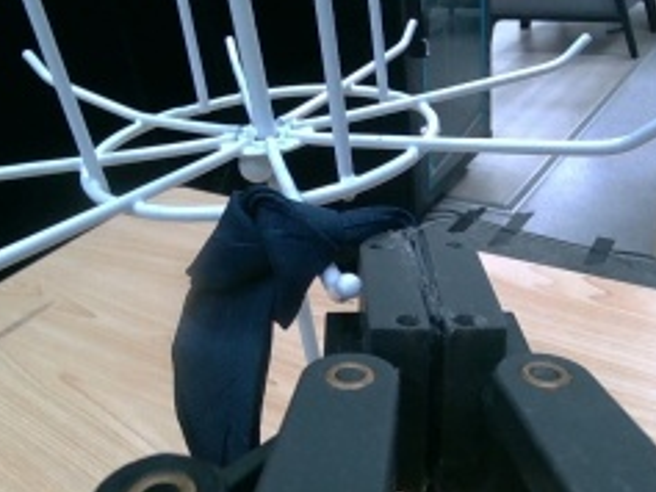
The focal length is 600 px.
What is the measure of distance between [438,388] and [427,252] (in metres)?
0.029

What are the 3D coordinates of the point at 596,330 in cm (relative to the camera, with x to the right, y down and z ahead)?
(17.1, 5.4, 37.2)

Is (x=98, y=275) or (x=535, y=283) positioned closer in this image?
(x=535, y=283)

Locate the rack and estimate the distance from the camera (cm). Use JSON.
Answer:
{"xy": [250, 139], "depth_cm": 17.5}

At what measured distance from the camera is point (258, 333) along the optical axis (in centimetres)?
9.5

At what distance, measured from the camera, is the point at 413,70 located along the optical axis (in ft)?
4.755

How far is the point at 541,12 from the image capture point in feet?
9.013

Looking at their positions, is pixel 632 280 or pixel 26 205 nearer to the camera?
pixel 26 205

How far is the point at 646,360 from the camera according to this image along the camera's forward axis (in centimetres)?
34.4

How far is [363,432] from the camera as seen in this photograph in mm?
61

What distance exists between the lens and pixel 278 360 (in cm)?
39.5

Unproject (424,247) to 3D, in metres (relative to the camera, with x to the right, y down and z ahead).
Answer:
(0.018, 0.000, 0.110)

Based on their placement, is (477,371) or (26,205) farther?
(26,205)

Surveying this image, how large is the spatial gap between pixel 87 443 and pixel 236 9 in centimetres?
29.2

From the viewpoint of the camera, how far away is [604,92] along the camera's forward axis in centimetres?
239.8

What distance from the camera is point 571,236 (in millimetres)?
1569

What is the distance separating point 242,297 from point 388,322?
2.6 centimetres

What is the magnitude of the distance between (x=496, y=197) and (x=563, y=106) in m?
0.785
